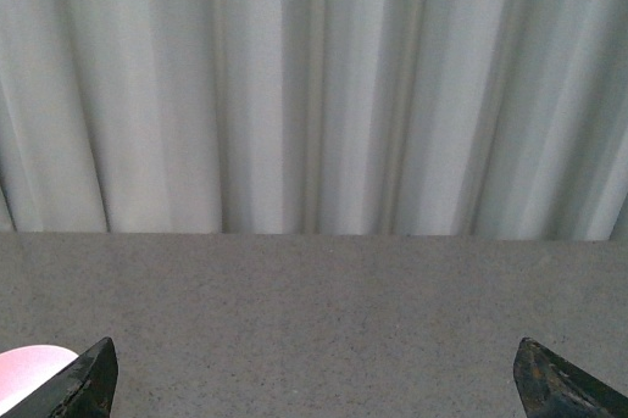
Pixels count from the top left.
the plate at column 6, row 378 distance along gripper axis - 24 centimetres
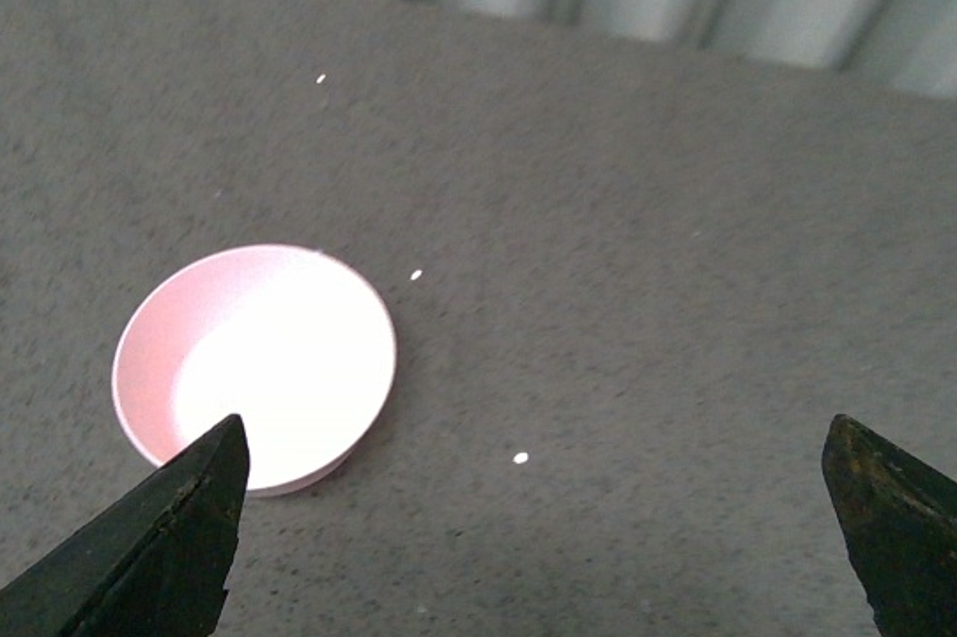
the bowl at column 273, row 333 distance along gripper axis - 22 centimetres
